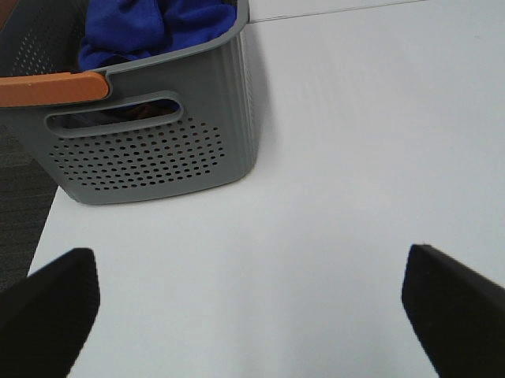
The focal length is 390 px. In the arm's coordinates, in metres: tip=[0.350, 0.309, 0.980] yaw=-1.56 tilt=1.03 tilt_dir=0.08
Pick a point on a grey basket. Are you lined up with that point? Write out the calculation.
Grey basket: at (158, 150)
Going straight down, the gripper lands: below the image
Gap right in the image ~ -0.109 m
Gap up in the image ~ 0.209 m
Image right, in the arm's axes = (cos(yaw), sin(yaw)) = (cos(-1.56), sin(-1.56)) = (0.011, -1.000)
Image up, in the arm's axes = (-sin(yaw), cos(yaw)) = (1.000, 0.011)
Move = gap right * image right + gap up * image up = -0.109 * (0.011, -1.000) + 0.209 * (1.000, 0.011) = (0.208, 0.111) m
Target = tip + move = (0.350, 0.309) + (0.208, 0.111) = (0.558, 0.420) m
Length of the move = sqrt(0.208**2 + 0.111**2) = 0.236 m
Lined up (within 0.02 m)? 0.236 >= 0.02, so no
